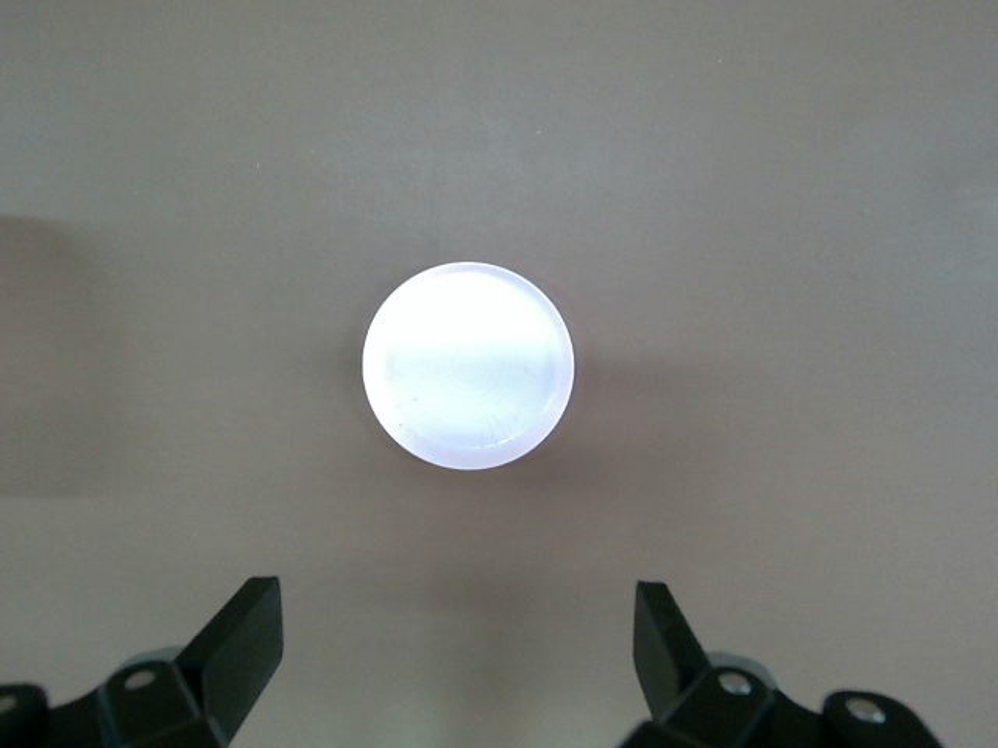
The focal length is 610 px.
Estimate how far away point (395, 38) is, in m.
0.496
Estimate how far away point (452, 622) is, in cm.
59.9
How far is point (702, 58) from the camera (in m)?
0.501
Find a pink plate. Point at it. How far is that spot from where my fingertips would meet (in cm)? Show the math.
Where the fingertips would meet: at (463, 596), depth ≈ 16.4 cm
Pink plate: at (468, 385), depth ≈ 54.8 cm
Ahead = object depth - fingertip depth = 54.8 - 16.4 = 38.4 cm
Right of the fingertips ≈ -2.0 cm
Down from the fingertips ≈ -5.1 cm
Total distance = √(ahead² + right² + down²) = √(38.4² + (-2.0)² + (-5.1)²) = 38.8 cm
